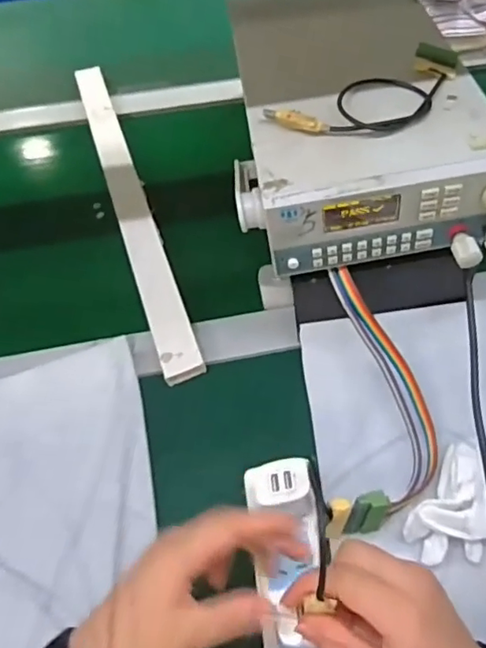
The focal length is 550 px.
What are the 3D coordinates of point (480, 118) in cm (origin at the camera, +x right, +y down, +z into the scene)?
(20.4, -17.7, 43.0)

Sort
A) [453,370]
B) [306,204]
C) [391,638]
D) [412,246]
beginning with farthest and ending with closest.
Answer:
[453,370], [412,246], [306,204], [391,638]

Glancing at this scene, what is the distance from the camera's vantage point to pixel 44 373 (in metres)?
0.584

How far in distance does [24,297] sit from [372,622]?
528mm

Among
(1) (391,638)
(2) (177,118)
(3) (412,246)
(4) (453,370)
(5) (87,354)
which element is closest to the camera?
(1) (391,638)

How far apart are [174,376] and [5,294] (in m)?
0.268

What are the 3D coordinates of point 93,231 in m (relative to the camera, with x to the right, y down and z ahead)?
(-0.186, -0.124, 0.720)

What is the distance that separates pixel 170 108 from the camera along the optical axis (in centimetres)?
82.5

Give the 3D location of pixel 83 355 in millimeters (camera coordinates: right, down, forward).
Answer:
(-153, 24, 584)

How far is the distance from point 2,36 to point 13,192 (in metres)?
0.293

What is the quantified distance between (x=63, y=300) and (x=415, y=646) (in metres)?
0.525

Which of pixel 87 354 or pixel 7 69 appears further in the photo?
pixel 7 69

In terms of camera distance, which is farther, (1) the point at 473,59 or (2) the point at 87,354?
(1) the point at 473,59

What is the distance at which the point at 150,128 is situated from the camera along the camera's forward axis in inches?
31.83

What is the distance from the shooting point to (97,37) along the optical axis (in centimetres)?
107.1

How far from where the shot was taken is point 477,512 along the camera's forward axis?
43.9cm

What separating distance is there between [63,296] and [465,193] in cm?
49.3

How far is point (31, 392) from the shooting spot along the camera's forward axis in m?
0.580

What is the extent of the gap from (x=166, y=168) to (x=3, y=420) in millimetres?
404

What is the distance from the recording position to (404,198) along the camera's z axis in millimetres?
420

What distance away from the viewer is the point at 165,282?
61.2 cm

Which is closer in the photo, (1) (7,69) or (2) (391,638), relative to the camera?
(2) (391,638)

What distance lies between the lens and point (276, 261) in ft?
1.530
